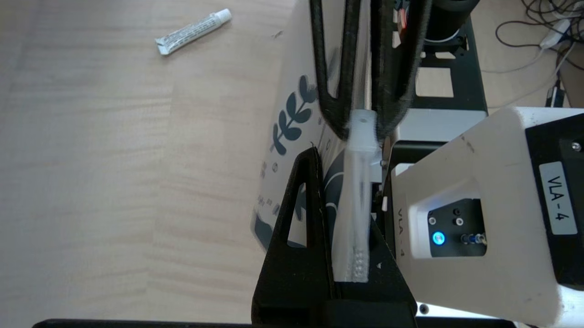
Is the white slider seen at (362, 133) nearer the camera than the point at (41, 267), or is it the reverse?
The white slider seen at (362, 133).
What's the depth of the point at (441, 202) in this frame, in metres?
0.319 metres.
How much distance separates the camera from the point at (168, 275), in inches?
8.4 inches.
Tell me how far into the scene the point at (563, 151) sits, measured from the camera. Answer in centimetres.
16.7 centimetres.
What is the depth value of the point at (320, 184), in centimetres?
10.0 centimetres.
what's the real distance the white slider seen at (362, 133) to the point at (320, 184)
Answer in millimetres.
28 millimetres.
